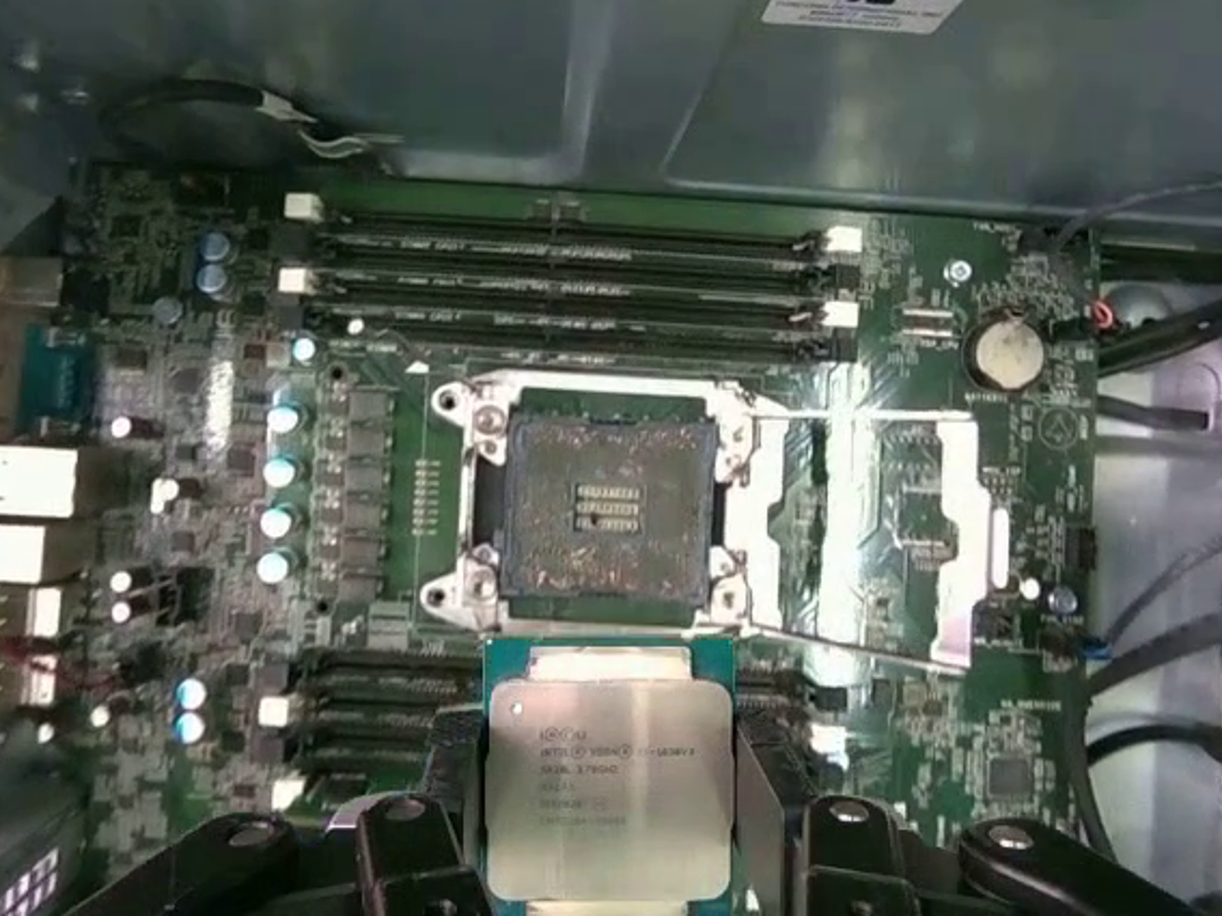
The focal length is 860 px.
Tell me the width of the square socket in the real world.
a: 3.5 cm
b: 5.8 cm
b
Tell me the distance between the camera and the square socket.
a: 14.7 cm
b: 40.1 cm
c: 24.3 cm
c
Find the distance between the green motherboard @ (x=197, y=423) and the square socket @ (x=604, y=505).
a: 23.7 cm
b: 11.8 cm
b
